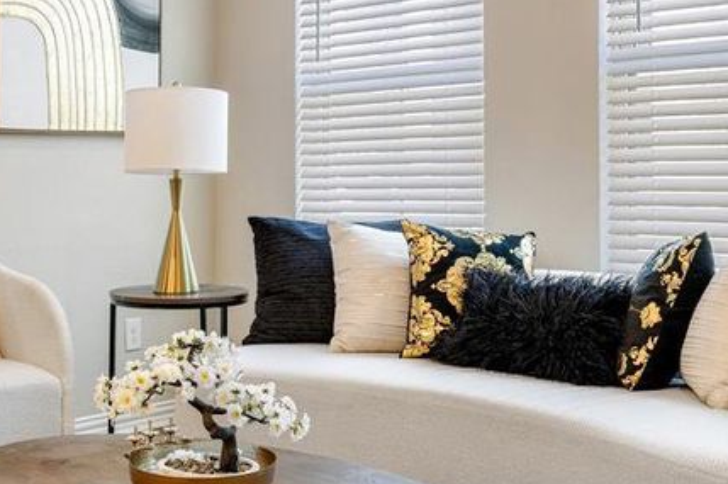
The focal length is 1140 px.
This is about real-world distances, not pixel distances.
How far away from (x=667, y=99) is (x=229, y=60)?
1.87 metres

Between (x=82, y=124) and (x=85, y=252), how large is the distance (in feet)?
1.54

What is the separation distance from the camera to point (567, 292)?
3.04 metres

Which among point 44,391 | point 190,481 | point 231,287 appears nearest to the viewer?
point 190,481

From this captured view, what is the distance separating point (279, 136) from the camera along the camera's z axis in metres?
4.33

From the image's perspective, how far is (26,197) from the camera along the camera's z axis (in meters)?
3.94

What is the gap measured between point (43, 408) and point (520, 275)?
1412 millimetres

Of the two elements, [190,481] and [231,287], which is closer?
[190,481]

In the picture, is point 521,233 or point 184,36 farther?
point 184,36

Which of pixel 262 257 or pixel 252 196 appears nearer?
pixel 262 257

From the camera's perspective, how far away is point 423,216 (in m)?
3.93

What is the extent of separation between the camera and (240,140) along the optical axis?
447 cm

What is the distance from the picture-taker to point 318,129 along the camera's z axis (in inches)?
166

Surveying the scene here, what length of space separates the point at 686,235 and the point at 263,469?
1750 mm

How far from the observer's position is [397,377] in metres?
3.06

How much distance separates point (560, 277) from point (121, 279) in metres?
1.83

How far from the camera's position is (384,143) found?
403cm

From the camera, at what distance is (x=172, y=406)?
172 inches

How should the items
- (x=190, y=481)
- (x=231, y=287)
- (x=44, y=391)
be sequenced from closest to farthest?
(x=190, y=481)
(x=44, y=391)
(x=231, y=287)

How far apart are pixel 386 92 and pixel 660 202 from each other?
1.11 meters

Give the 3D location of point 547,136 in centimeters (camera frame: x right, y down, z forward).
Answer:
(56, -33, 355)

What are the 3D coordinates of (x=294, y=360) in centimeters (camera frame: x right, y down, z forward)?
(-20, 34, 329)

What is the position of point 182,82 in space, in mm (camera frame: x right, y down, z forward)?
(-719, -630, 4449)
